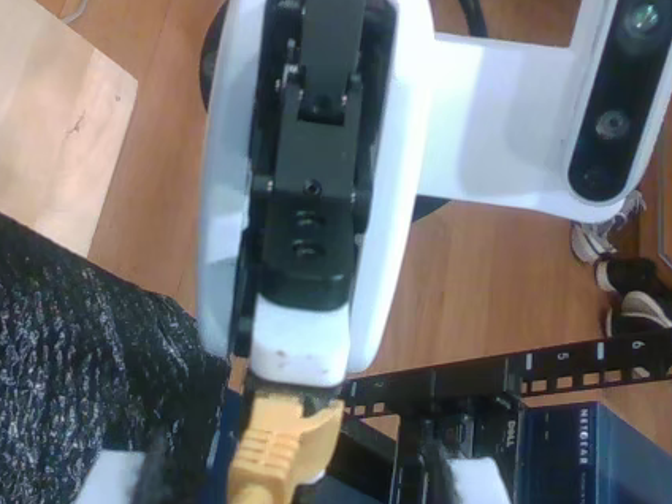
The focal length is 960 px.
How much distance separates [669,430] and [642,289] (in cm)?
43.9

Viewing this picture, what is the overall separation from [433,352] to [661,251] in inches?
43.25

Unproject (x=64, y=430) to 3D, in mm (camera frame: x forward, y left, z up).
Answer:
(515, 146, -96)

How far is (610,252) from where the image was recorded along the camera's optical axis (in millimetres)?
3077

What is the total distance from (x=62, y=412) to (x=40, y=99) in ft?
0.832

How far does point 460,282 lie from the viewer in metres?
2.457

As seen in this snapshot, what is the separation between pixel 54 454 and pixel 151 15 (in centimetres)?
155.1

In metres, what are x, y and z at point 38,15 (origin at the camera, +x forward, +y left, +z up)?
(0.685, 0.211, 0.168)

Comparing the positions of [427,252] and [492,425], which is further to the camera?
[427,252]

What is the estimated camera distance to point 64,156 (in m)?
0.674

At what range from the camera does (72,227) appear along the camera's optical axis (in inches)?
26.20

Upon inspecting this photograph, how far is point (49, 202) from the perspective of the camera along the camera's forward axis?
25.83 inches

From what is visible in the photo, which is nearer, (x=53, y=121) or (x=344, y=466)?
(x=53, y=121)

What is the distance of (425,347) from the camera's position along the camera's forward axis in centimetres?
228.5

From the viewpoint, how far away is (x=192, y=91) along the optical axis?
196.7 cm

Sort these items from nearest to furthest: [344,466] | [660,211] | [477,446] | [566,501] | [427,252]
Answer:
[566,501]
[477,446]
[344,466]
[427,252]
[660,211]

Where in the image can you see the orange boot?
(282,449)

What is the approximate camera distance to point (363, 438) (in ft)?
2.410
